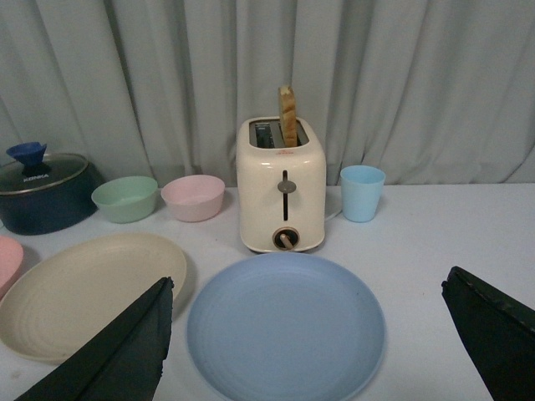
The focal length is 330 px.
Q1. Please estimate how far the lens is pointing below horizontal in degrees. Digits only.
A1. 30

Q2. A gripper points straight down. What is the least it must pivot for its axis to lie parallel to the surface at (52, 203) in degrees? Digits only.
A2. 4

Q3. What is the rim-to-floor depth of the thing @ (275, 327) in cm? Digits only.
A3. 2.1

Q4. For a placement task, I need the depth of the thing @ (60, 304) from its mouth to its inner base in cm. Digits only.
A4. 2.2

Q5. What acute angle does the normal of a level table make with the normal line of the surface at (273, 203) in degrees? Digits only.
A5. 89

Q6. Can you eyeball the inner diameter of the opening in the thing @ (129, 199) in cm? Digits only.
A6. 11.0

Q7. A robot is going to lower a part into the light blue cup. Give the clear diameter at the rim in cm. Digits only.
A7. 7.3

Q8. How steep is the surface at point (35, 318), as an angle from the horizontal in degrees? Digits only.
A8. 16

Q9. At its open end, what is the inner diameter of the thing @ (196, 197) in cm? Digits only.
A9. 10.9

